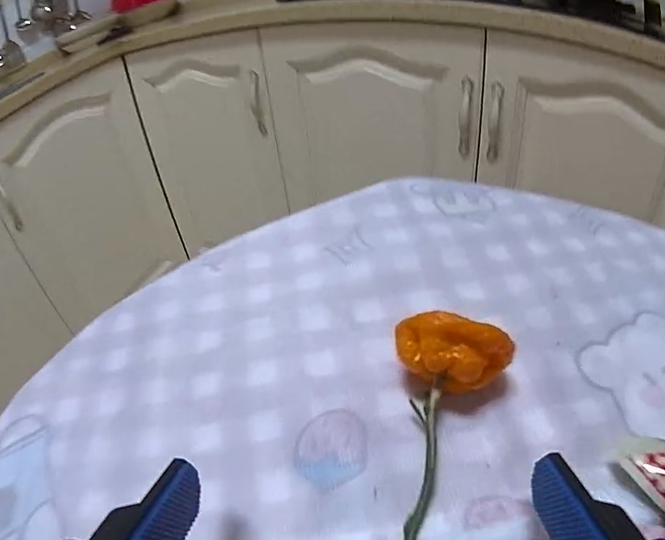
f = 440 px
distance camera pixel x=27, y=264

approx. 779 millimeters

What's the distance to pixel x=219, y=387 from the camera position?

approx. 167 millimeters

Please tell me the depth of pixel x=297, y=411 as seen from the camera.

approx. 155 millimeters

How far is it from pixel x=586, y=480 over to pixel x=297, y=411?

approx. 108 millimeters

